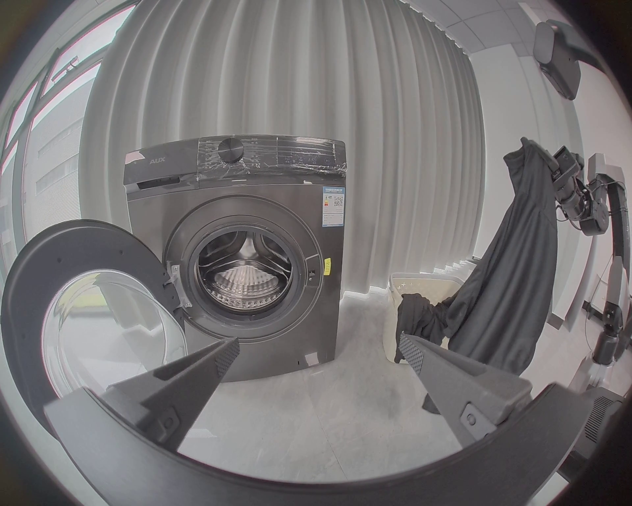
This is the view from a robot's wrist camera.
Of the drum at column 246, row 280 and the spot at column 343, row 165, which lies nearer to the camera?
Answer: the spot at column 343, row 165
At what distance from the camera does the spot at column 250, row 349 appear?
Answer: 51.6cm
Depth to the spot at column 350, row 246, please.
Answer: 110.1cm
Compared to the spot at column 239, row 186, how much farther from the lens is the spot at column 275, row 359?
Answer: 19.9cm
Estimate depth: the spot at column 348, row 209.
Answer: 96.4cm
Find the distance between the spot at column 407, row 230 and the camera.
Answer: 116.8cm
